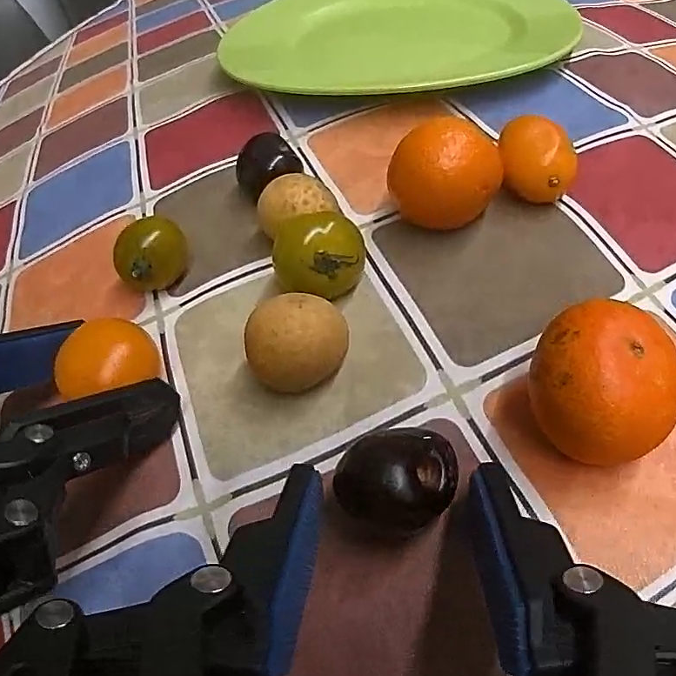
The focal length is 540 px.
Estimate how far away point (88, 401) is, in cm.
12.0
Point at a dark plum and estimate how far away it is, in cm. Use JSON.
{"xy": [395, 481], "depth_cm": 11.0}
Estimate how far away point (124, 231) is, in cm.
17.1
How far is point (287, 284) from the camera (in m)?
0.163
